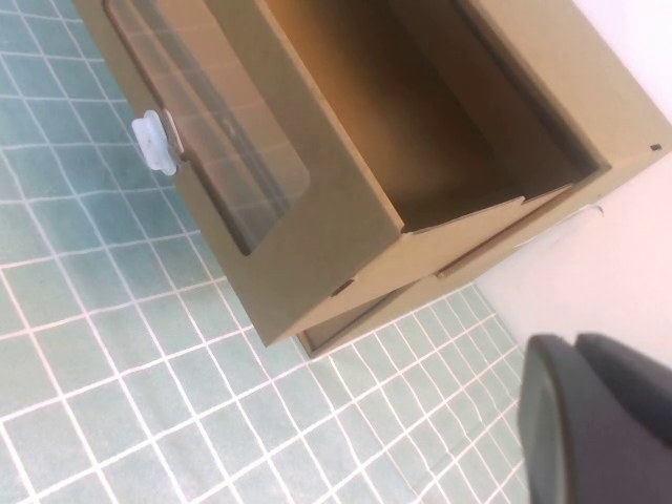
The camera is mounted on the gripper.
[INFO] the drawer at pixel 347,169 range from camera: 29 centimeters
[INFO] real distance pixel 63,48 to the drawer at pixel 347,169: 41 centimeters
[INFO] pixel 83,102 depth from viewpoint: 56 centimeters
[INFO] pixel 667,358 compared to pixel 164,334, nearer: Pixel 164,334
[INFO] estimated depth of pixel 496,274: 87 centimeters
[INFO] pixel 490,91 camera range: 60 centimeters
